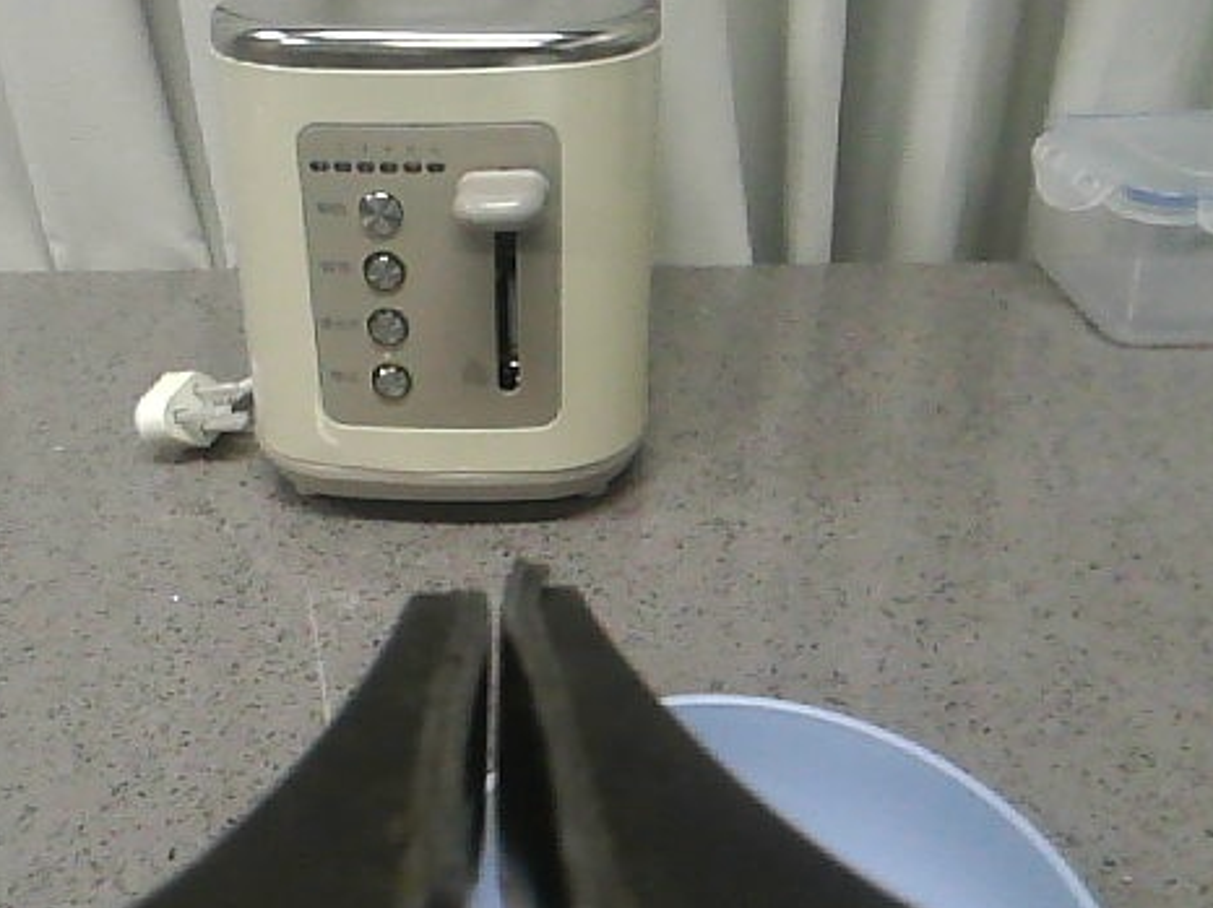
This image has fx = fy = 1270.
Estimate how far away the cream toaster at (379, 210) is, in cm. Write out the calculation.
Physical size ≈ 14.4 cm
Edges: (222, 210), (652, 210)
Size in the image = 652 - 222 = 430 px
Depth = focal length · physical size / size in the image = 1270 · 14.4 / 430 = 42.5 cm
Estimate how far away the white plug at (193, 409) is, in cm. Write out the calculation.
Physical size ≈ 2.9 cm
Edges: (193, 373), (193, 446)
Size in the image = 446 - 373 = 73 px
Depth = focal length · physical size / size in the image = 1270 · 2.9 / 73 = 50.5 cm
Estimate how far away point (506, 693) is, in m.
0.113
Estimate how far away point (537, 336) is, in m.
0.429
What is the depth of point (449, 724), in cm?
9.2
